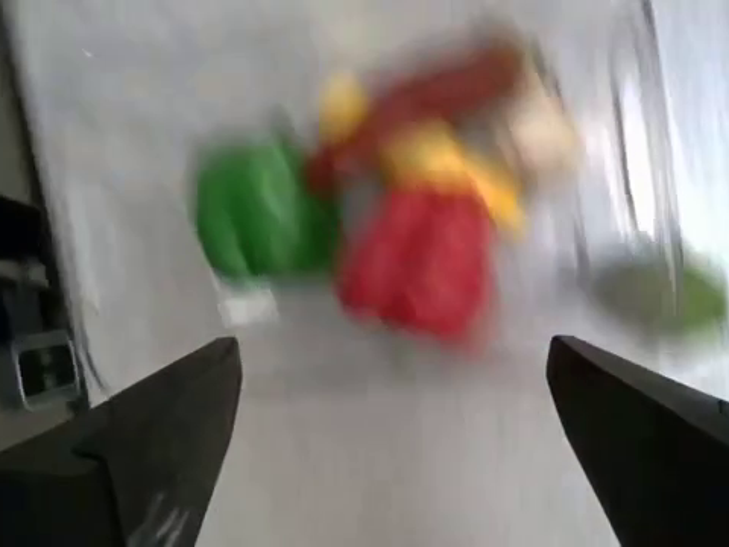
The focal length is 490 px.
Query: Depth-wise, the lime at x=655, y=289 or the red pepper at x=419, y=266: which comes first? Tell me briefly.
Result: The red pepper is nearer the lens.
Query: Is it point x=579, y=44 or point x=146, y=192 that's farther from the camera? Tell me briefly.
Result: Point x=146, y=192 is more distant.
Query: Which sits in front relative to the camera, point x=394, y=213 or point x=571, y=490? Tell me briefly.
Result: I'd say point x=394, y=213.
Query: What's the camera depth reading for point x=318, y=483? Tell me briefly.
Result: The camera is 31.7 cm from point x=318, y=483.
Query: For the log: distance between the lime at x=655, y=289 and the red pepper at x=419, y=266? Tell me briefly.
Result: Close to 14.1 cm.
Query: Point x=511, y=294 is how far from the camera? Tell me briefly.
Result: About 27.9 cm.
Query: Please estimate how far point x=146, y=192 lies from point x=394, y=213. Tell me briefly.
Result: Roughly 20.8 cm.
